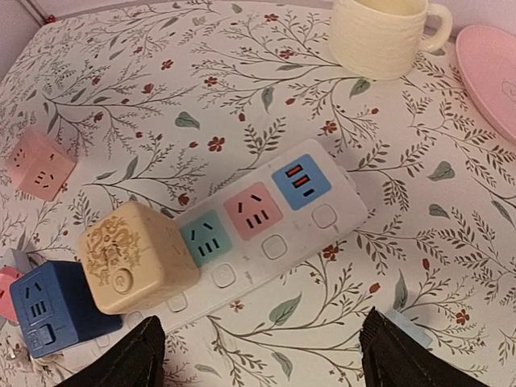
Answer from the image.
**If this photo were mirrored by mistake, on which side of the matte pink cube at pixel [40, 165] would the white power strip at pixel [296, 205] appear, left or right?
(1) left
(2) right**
(1)

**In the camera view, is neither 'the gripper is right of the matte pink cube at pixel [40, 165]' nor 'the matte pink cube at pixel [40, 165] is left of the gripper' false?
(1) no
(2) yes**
(2)

